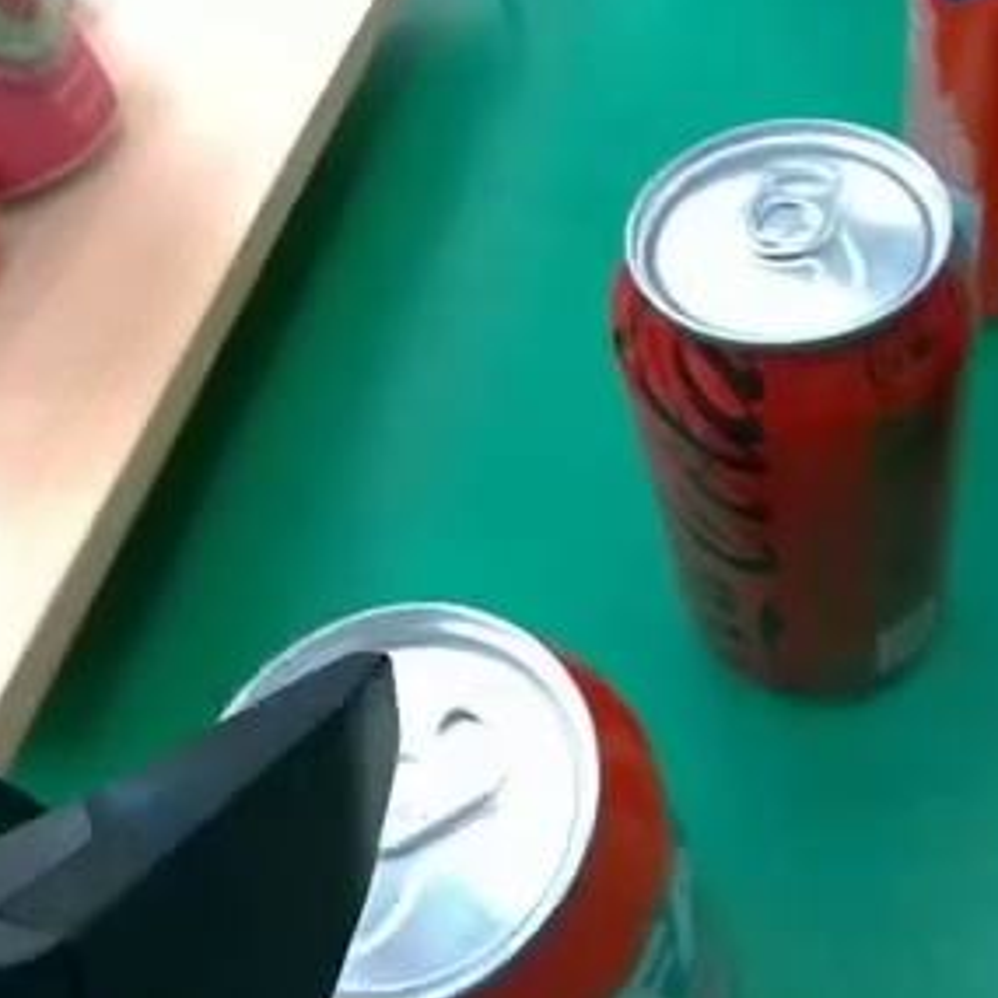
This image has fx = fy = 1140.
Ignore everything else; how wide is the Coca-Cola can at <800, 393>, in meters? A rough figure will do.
0.06 meters.
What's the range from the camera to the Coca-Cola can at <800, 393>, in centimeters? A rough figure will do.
18 centimeters.
